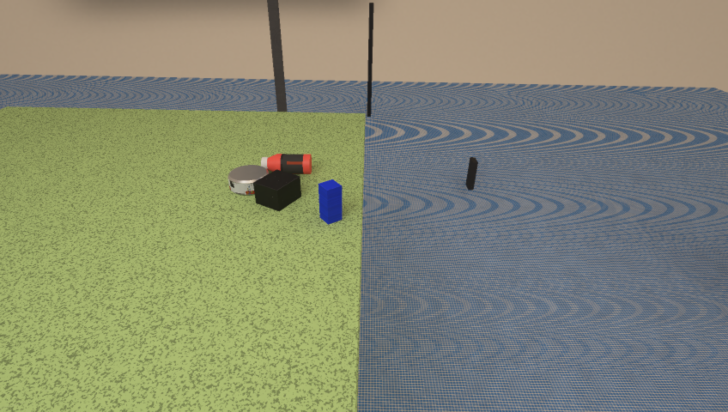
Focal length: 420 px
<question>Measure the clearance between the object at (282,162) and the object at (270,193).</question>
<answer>5.7 cm</answer>
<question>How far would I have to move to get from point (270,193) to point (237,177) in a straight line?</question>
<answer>10.9 cm</answer>
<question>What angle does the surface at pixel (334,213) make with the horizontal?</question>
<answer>90°</answer>
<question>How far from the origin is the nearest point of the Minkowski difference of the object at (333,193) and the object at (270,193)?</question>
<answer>8.0 cm</answer>
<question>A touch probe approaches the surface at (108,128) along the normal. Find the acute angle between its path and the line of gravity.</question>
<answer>0°</answer>
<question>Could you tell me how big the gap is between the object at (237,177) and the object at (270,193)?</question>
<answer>1.7 cm</answer>
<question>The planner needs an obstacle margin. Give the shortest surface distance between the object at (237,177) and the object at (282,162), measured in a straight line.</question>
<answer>1.5 cm</answer>
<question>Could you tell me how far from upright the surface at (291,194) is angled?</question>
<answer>0°</answer>
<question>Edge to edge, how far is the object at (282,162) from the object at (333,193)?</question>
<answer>16.3 cm</answer>
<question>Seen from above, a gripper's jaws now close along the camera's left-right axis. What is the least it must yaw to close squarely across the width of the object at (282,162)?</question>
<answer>89°</answer>
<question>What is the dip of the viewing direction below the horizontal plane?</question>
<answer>31°</answer>
